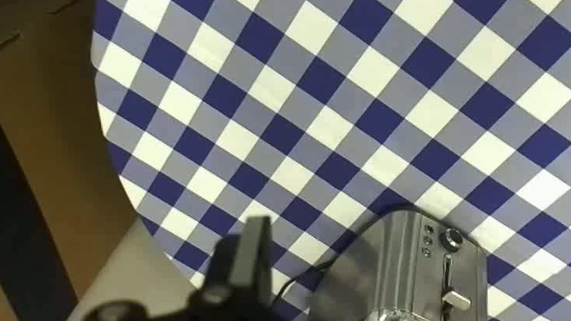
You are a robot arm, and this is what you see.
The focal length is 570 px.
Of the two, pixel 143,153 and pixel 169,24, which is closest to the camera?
Pixel 169,24

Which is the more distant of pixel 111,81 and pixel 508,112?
Pixel 111,81

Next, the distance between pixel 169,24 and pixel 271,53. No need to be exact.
12 cm

